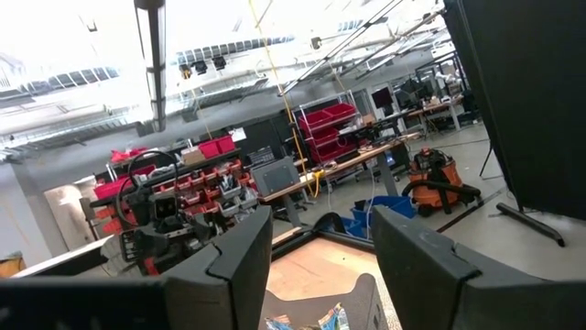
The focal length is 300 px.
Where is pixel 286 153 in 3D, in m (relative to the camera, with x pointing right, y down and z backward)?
(-0.149, -0.243, -5.462)

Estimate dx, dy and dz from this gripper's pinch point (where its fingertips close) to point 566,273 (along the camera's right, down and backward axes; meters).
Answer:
(1.412, 0.540, -1.429)

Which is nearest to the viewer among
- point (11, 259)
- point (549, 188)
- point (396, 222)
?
point (396, 222)

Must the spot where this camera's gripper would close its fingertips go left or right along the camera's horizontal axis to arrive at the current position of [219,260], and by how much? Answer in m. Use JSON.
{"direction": "left", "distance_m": 0.027}

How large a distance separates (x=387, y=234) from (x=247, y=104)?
18.329 feet

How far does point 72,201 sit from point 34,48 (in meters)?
2.637

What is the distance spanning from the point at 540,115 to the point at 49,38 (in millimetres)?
4664

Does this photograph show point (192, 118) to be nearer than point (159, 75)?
No

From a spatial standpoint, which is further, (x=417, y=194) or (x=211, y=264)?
(x=417, y=194)

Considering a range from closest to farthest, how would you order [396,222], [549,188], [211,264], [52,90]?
[211,264] → [396,222] → [549,188] → [52,90]

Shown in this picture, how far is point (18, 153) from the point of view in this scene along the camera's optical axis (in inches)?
191.82

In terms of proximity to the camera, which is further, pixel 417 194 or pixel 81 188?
pixel 81 188

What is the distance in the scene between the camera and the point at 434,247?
0.236ft

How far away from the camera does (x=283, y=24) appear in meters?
4.744

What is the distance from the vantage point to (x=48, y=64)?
3618mm

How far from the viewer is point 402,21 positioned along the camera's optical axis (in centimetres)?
554.9

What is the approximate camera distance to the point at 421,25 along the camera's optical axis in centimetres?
544.3

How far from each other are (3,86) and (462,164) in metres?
6.026

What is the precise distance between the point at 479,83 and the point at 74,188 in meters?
5.907

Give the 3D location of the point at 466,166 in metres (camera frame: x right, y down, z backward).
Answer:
(2.318, -0.006, -3.965)

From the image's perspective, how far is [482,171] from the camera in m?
3.546

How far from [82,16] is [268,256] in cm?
415.8

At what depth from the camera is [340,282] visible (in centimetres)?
56.0

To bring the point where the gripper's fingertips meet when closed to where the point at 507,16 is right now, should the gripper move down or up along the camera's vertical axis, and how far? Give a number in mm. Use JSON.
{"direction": "up", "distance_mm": 905}

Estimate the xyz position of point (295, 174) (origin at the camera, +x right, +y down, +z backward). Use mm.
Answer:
(9, 68, -2581)

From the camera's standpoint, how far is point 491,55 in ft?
6.349

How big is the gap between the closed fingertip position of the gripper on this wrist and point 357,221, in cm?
293.7
